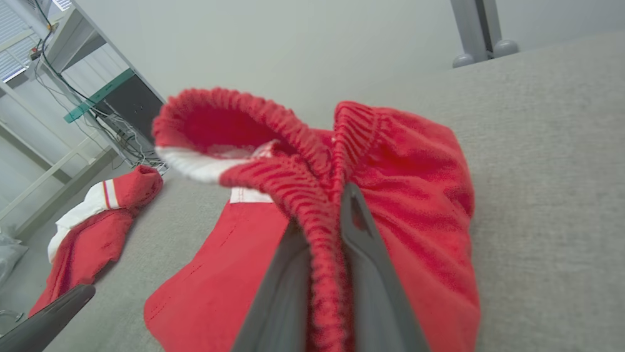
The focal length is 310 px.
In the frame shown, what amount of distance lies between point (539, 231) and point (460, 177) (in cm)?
4.8

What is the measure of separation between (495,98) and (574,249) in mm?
141

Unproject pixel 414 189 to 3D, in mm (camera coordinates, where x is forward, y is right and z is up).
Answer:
(127, 43, -5)

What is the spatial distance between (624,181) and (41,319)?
14.01 inches

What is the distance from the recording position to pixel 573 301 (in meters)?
0.111

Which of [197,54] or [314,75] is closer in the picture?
[314,75]

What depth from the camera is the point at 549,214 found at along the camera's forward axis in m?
0.139

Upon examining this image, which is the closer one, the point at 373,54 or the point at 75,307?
the point at 75,307

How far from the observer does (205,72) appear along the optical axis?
887mm

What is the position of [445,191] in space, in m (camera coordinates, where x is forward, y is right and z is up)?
(0.131, 0.059, -0.006)

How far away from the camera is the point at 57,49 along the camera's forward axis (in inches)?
52.55

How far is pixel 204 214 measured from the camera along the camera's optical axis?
33.1 cm

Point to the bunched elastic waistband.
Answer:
(311,170)

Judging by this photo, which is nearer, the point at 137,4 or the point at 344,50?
the point at 344,50

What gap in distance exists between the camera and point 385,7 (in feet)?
1.796

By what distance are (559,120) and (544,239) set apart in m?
0.091

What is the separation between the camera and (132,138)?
2047 mm

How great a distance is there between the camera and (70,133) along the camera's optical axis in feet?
8.098
